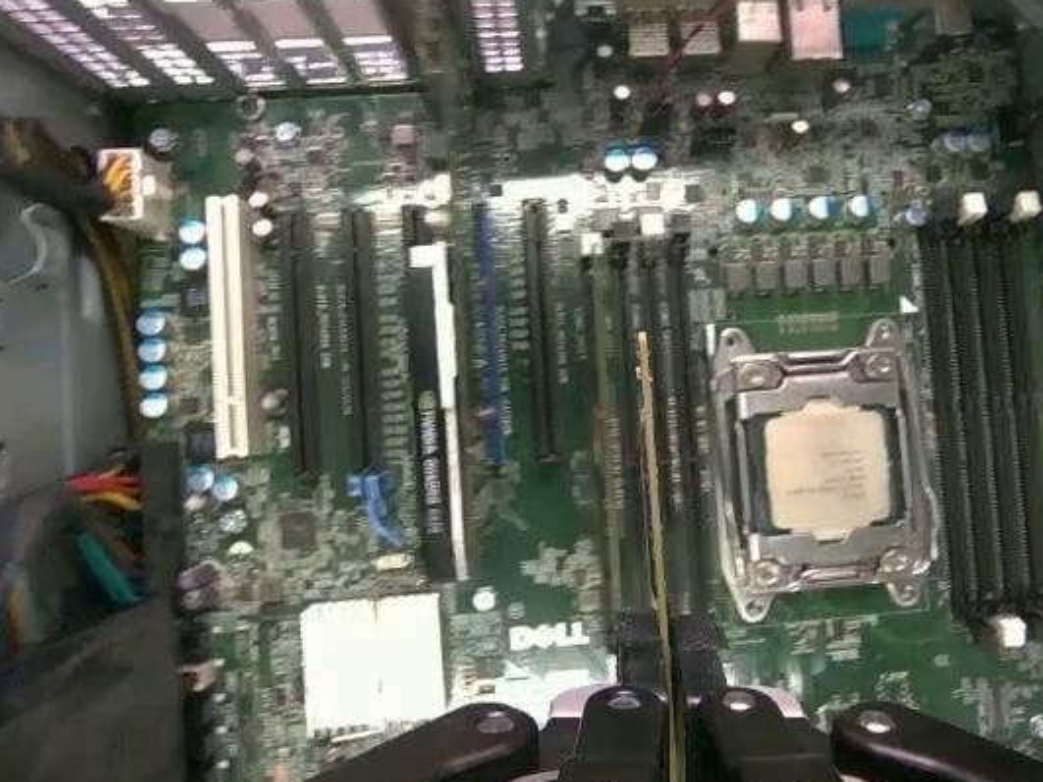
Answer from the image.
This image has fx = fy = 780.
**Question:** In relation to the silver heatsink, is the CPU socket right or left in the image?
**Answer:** right

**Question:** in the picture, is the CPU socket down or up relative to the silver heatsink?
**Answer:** up

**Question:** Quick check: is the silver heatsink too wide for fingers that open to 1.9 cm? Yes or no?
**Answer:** yes

